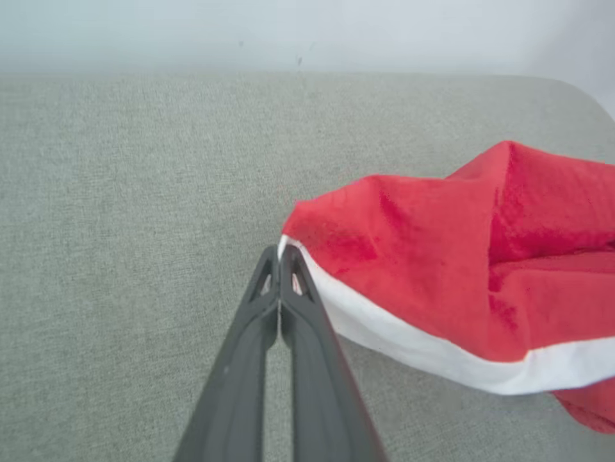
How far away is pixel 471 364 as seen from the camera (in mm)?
107

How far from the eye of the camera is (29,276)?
0.477ft

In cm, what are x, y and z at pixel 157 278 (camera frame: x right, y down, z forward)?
(-8.3, 2.7, 16.5)

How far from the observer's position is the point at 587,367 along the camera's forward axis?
12.1 cm

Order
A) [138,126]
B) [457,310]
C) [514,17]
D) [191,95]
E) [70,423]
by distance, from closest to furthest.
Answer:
[457,310] < [70,423] < [138,126] < [191,95] < [514,17]

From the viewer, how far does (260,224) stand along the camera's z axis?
0.649 ft

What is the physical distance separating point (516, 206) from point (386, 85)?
0.24 meters

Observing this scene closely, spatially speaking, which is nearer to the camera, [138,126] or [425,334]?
[425,334]

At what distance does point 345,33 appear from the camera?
0.42 meters

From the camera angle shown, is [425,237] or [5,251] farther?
[5,251]

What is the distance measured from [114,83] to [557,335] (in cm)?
30.6

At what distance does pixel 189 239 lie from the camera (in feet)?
0.59

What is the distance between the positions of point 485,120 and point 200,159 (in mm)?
306

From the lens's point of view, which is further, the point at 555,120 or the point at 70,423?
the point at 555,120

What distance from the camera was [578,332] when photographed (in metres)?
0.12

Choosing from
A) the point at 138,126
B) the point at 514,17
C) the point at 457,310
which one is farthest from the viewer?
the point at 514,17

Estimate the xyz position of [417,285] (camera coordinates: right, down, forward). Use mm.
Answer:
(37, 18, 110)

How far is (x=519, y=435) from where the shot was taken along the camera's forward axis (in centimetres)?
20.5

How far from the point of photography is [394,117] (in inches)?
11.83

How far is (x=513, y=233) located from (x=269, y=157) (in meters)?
0.15

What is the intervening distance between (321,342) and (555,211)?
0.452ft

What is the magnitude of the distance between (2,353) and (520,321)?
221 millimetres

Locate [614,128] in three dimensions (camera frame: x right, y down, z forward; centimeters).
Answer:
(45.9, -15.4, 48.4)
